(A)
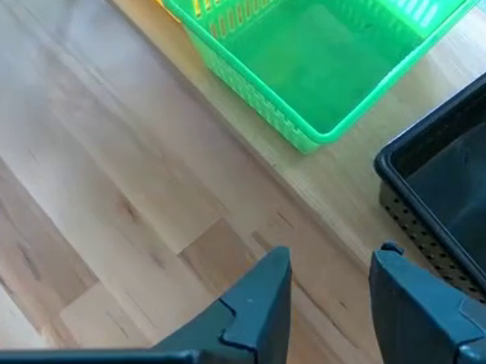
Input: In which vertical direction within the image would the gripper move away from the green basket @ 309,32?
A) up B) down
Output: B
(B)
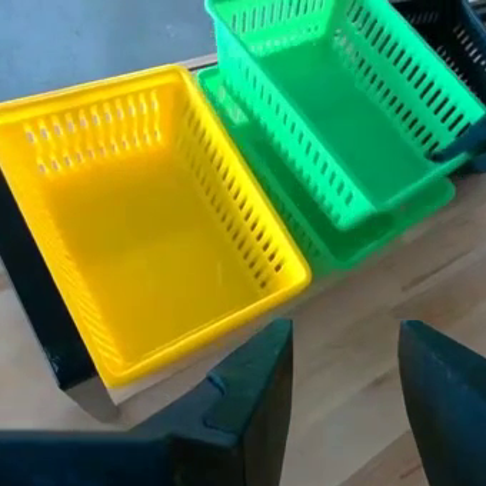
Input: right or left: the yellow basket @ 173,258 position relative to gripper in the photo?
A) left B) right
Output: A
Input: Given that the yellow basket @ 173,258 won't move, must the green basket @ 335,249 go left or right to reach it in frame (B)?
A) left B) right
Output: A
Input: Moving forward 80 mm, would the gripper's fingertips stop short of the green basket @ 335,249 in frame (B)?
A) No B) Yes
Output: B
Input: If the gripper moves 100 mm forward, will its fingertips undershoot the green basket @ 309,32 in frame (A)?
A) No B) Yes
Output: B
